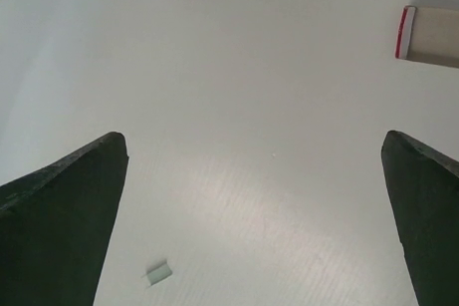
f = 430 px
Q: The gripper must shift which way to line up with the box at (449, 38), left or right?
1) left
2) right
A: 2) right
Q: How far past the fingertips, in the pointing direction, is the box at (449, 38)?
1) 13.1 cm
2) 8.7 cm
A: 1) 13.1 cm
